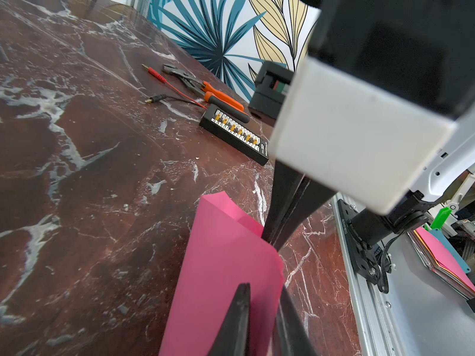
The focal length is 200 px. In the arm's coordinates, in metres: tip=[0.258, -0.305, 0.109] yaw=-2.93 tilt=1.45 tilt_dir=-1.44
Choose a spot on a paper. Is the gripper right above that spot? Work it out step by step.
Paper: pixel (204, 299)
Spot straight below the gripper: (260, 289)
Error right in the picture ≈ -0.013 m
Error up in the picture ≈ 0.008 m (measured parallel to the ground, though from here the point appears below the landing spot)
Picture right, in the arm's axes = (cos(yaw), sin(yaw)) = (cos(-2.93), sin(-2.93)) = (-0.978, -0.210)
Picture up, in the arm's axes = (-sin(yaw), cos(yaw)) = (0.210, -0.978)
Move = error right × picture right + error up × picture up = -0.013 × (-0.978, -0.210) + 0.008 × (0.210, -0.978) = (0.014, -0.005) m
Goal = tip + move = (0.258, -0.305) + (0.014, -0.005) = (0.272, -0.310) m
Length of the move = √(0.014² + (-0.005)²) = 0.015 m
Lined up (within 0.02 m)? 0.015 < 0.02, so yes
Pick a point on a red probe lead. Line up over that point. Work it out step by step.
Red probe lead: pixel (152, 72)
Spot straight below the gripper: (260, 289)
Error right in the picture ≈ -0.184 m
Error up in the picture ≈ 0.362 m
Picture right, in the arm's axes = (cos(yaw), sin(yaw)) = (cos(-2.93), sin(-2.93)) = (-0.978, -0.210)
Picture up, in the arm's axes = (-sin(yaw), cos(yaw)) = (0.210, -0.978)
Move = error right × picture right + error up × picture up = -0.184 × (-0.978, -0.210) + 0.362 × (0.210, -0.978) = (0.256, -0.315) m
Goal = tip + move = (0.258, -0.305) + (0.256, -0.315) = (0.514, -0.620) m
Length of the move = √(0.256² + (-0.315)²) = 0.406 m
Lined up already (within 0.02 m)? 0.406 ≥ 0.02, so no
